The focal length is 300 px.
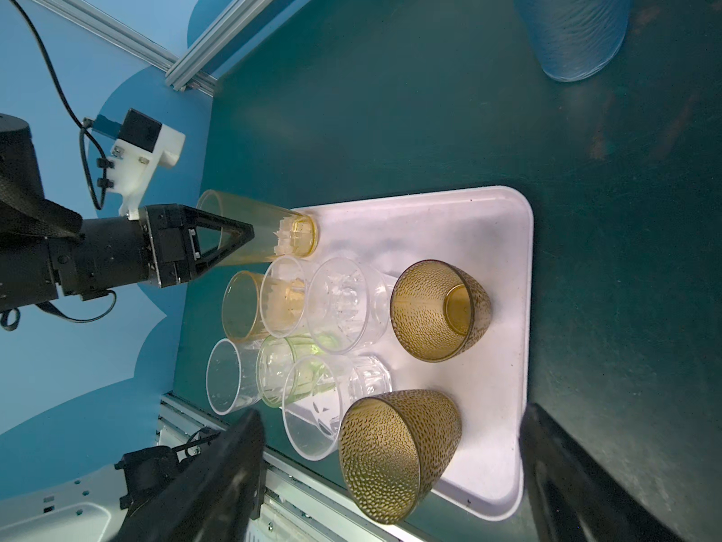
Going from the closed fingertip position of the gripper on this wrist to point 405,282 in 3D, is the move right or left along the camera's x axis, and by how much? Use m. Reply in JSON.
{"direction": "right", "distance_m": 0.034}

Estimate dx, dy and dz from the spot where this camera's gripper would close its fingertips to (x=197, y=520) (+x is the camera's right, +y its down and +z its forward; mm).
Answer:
(-41, 6, -26)

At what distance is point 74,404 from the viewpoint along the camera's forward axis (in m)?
0.659

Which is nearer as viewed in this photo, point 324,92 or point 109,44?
point 324,92

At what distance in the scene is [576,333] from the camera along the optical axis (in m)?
0.238

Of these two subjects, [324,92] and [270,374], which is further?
[324,92]

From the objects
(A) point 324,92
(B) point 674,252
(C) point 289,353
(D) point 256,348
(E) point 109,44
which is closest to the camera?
(B) point 674,252

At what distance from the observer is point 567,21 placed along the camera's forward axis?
0.642 ft

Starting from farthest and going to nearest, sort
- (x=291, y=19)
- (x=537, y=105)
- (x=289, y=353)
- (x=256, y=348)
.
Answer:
1. (x=291, y=19)
2. (x=256, y=348)
3. (x=289, y=353)
4. (x=537, y=105)

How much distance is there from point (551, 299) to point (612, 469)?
0.392ft

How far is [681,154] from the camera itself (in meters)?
0.201

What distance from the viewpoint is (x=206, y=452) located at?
7.9 centimetres

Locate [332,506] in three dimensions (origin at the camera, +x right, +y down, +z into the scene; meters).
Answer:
(-0.032, 0.266, 0.393)

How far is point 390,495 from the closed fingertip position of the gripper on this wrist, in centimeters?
17.0

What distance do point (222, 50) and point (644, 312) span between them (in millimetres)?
842

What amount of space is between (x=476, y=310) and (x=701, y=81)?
23.0 cm

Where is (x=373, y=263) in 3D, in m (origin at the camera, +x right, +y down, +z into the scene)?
(0.018, -0.011, 0.383)

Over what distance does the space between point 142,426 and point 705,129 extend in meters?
0.995

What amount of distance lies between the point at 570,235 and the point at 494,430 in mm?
174

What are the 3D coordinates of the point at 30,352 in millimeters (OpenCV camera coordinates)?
(-596, 136, 615)

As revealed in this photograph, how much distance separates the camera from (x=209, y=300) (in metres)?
0.677

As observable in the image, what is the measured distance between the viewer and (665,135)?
0.208m

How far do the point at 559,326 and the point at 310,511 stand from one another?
37.3 centimetres

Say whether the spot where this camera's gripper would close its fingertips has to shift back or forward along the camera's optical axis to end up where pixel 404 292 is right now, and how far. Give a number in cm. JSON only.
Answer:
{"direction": "forward", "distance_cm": 17.3}

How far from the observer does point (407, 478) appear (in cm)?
21.9

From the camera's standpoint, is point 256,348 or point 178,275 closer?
point 178,275

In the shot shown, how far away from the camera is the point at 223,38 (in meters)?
0.604
